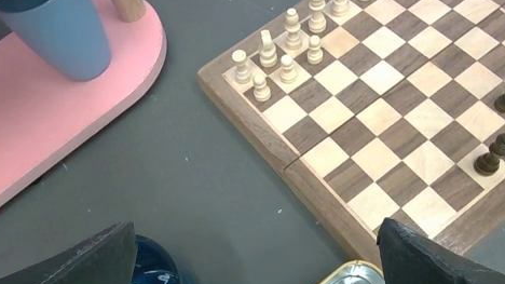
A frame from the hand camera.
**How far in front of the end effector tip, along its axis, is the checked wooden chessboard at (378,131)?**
roughly 7.3 in

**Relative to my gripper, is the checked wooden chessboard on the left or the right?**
right

